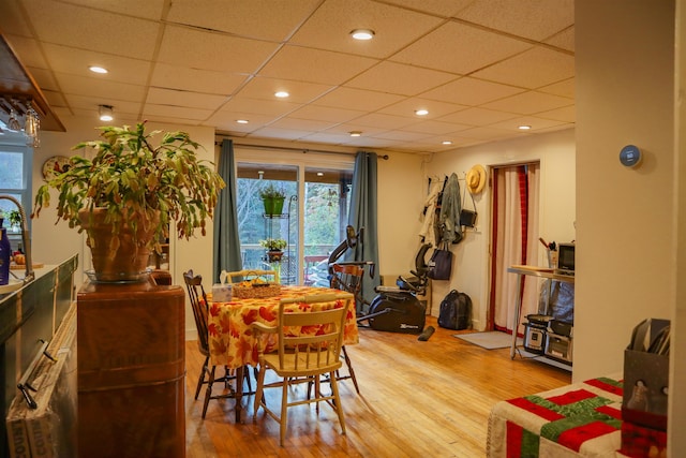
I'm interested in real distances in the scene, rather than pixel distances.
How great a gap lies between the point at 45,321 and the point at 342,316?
1.57 m

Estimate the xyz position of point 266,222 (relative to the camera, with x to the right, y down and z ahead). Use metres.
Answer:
(-1.01, -0.08, 6.04)

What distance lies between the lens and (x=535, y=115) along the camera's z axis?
14.0ft

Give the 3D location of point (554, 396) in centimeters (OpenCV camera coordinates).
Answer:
(67, 53, 146)

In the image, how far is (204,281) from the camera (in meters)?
5.15

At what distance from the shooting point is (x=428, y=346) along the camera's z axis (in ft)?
16.3

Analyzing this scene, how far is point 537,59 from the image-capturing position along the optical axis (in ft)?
9.18

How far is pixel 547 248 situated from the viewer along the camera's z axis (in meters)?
5.00

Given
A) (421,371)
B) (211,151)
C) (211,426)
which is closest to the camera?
(211,426)

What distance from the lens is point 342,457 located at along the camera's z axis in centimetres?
261

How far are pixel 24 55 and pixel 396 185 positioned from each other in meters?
4.82

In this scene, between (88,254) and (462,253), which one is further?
(462,253)

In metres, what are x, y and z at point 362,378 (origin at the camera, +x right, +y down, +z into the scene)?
(0.17, 1.27, 3.93)

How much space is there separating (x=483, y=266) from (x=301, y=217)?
2463 millimetres

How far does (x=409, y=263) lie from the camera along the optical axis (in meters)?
6.88

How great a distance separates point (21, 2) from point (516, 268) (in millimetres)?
4355

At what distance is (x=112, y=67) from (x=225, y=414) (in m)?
2.45

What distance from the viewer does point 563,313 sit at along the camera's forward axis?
475 centimetres

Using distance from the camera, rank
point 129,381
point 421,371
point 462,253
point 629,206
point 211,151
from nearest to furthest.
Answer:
1. point 129,381
2. point 629,206
3. point 421,371
4. point 211,151
5. point 462,253

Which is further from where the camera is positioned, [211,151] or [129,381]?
[211,151]

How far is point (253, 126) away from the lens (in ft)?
16.5

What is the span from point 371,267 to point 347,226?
28.6 inches
